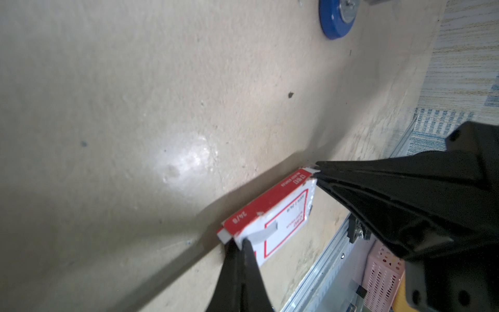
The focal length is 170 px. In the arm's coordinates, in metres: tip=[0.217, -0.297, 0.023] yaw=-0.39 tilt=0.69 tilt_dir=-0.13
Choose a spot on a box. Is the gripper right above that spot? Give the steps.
Box: at (283, 216)
Spot straight below the gripper: (223, 236)
Gap right in the picture ≈ 0.034 m
Gap up in the picture ≈ 0.007 m
Picture right, in the arm's axes = (cos(yaw), sin(yaw)) = (cos(-0.39), sin(-0.39)) = (0.925, -0.380)
Picture up, in the arm's axes = (-sin(yaw), cos(yaw)) = (0.380, 0.925)
Move = gap right × picture right + gap up × picture up = 0.034 × (0.925, -0.380) + 0.007 × (0.380, 0.925) = (0.034, -0.006) m
Target = tip + move = (0.217, -0.297) + (0.034, -0.006) = (0.251, -0.303) m
Distance to move = √(0.034² + (-0.006)²) = 0.035 m
Lined up (within 0.02 m)? 0.035 ≥ 0.02, so no
